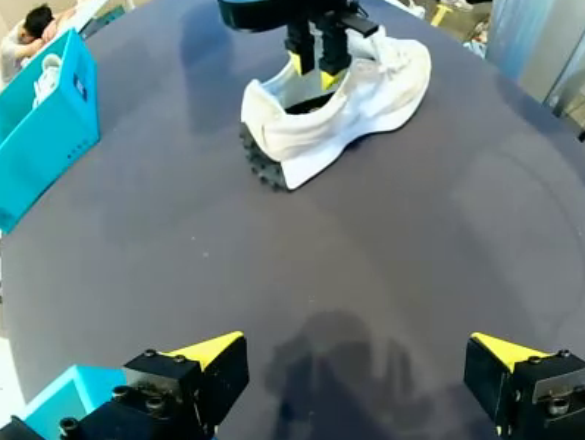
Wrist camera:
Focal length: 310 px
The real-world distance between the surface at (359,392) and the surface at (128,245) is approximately 31.8 centimetres.
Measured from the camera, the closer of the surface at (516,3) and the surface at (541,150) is the surface at (541,150).
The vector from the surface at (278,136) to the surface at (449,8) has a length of 253.3 centimetres.
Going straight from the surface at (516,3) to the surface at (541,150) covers 51.1 centimetres.
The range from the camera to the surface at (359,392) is 25.3 centimetres.
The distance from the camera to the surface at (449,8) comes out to 183.3 centimetres.
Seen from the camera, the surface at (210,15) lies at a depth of 60.6 centimetres.
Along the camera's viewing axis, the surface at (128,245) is 36.2 centimetres out.
